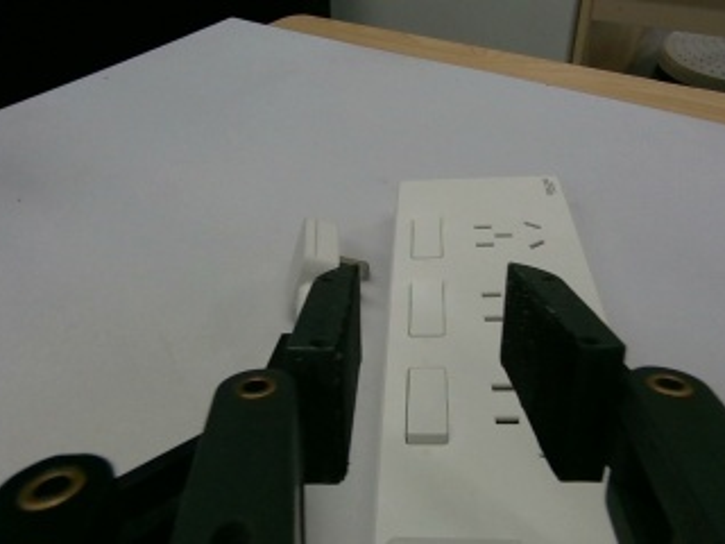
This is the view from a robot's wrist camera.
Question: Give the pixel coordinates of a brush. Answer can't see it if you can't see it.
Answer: can't see it

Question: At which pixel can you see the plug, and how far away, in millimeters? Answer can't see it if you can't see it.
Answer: column 318, row 250, 217 mm

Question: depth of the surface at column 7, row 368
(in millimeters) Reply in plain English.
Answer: Roughly 236 mm from the viewpoint.

